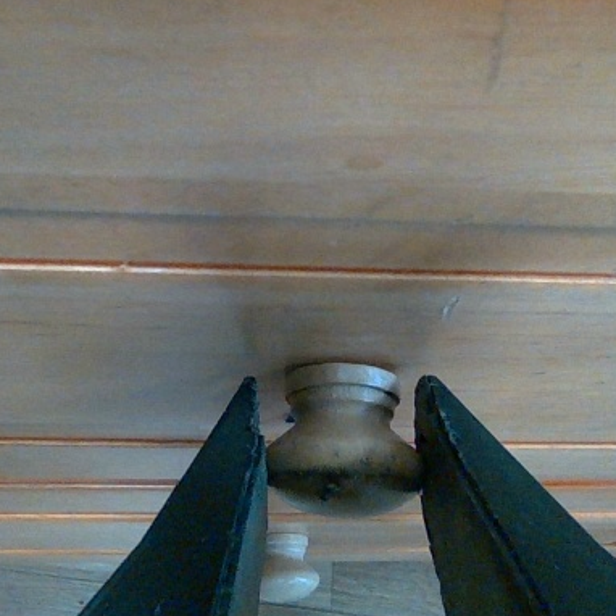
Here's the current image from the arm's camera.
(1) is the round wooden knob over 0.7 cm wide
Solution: yes
